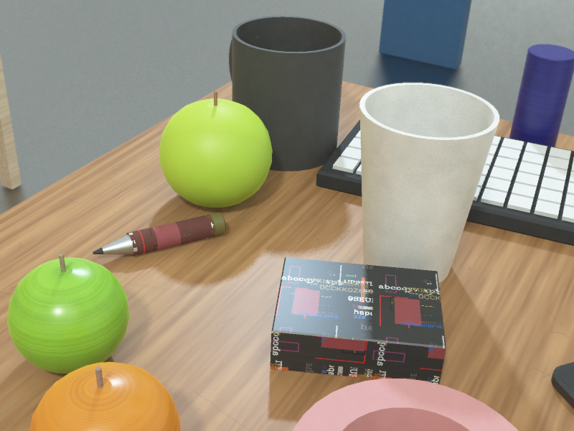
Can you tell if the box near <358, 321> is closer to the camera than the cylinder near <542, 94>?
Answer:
yes
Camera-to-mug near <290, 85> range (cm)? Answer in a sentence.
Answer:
The depth is 58.0 centimetres.
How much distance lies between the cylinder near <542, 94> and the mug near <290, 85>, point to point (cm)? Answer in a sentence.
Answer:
That's roughly 21.4 centimetres.
